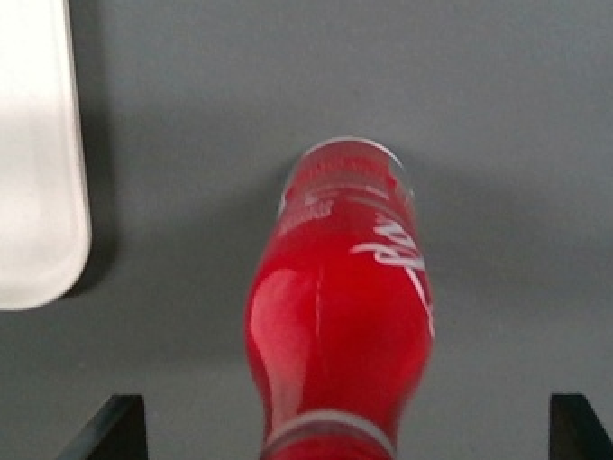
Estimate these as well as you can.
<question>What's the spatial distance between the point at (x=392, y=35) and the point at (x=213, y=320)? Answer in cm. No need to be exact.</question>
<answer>14 centimeters</answer>
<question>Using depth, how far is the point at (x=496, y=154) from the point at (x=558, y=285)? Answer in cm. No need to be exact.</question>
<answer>7 centimeters</answer>
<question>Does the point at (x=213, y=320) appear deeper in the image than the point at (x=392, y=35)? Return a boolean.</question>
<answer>true</answer>
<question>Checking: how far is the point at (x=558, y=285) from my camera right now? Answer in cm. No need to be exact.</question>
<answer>30 centimeters</answer>
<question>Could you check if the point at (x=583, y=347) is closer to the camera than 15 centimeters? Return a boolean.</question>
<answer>false</answer>
